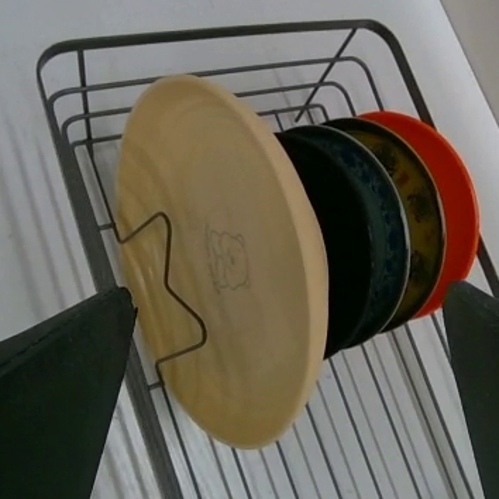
How far in front of the end effector tip, along its axis, is the rack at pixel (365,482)? Answer in a sentence. Answer: Counting only the direction the gripper points, the rack is ahead of the jaw tips by 4.0 centimetres.
For the next grasp on the rack, shift left or shift right? Answer in a sentence. Answer: To center on the rack, the arm must translate right.
